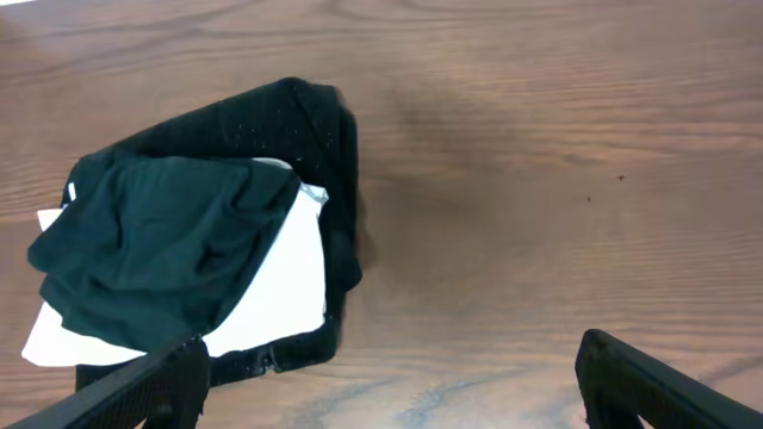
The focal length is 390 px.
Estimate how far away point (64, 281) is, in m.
0.251
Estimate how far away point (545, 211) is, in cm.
36.4
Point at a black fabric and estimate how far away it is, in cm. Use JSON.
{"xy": [287, 120], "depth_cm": 35.5}
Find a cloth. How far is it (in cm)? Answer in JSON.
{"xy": [277, 311], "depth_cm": 27.6}
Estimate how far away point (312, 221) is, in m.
0.291
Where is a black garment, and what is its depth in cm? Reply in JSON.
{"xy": [149, 252], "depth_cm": 24.3}
